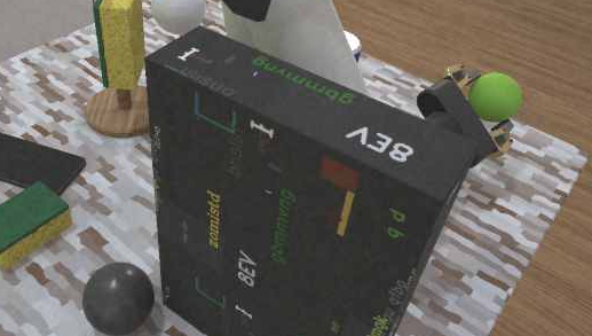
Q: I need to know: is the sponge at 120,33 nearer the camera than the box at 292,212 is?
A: no
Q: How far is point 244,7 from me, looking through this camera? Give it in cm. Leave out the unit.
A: 44.7
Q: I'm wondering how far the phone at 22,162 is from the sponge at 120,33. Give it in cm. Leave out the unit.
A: 22.1
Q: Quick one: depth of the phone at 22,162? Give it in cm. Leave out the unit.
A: 64.5
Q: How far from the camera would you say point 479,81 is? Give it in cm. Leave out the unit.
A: 69.0
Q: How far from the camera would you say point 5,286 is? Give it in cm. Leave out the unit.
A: 53.1
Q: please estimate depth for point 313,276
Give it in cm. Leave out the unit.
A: 37.5
